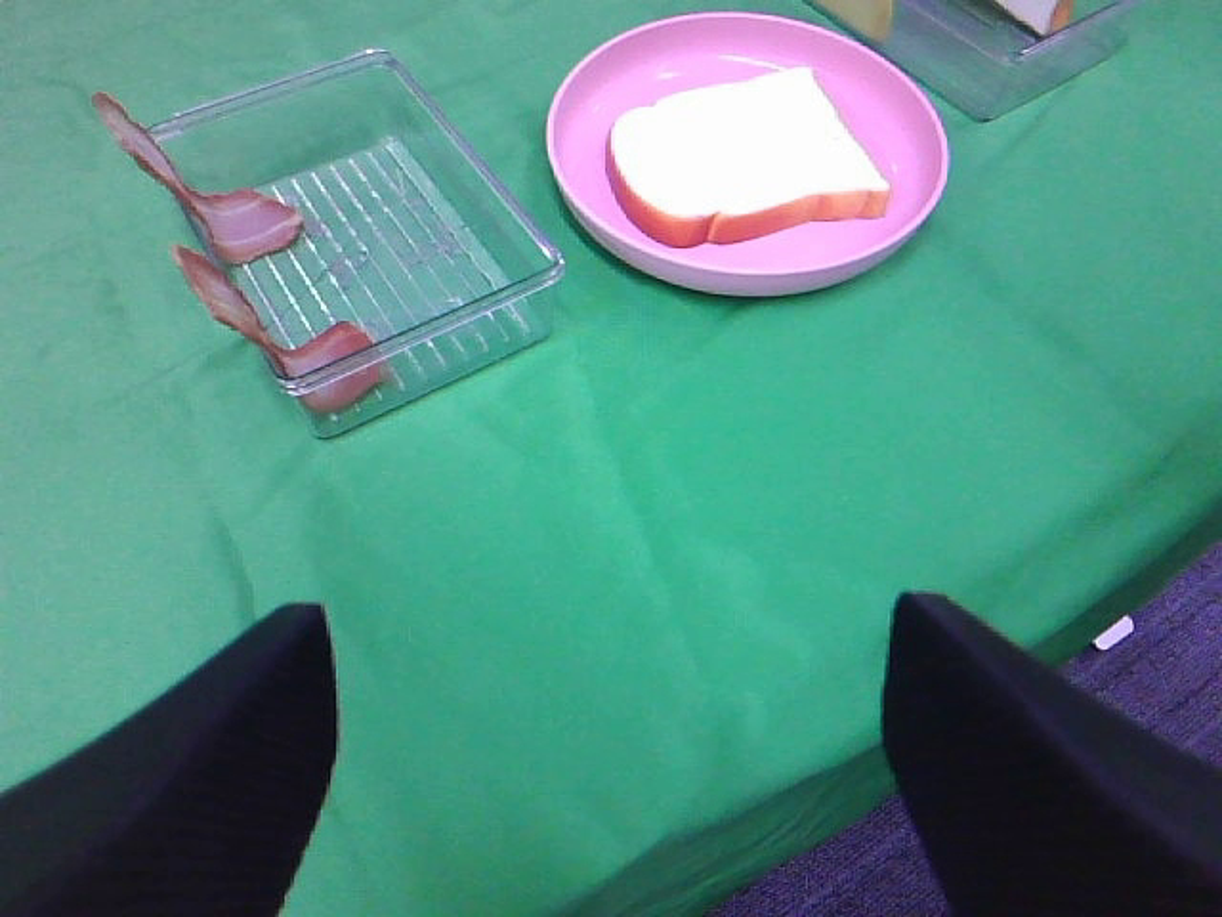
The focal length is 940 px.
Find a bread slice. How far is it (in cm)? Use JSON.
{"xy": [753, 157], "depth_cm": 49.3}
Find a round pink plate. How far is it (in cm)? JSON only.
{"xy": [659, 58], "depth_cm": 55.3}
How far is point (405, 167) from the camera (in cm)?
51.8
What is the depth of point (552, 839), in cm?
32.4
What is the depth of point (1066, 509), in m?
0.408
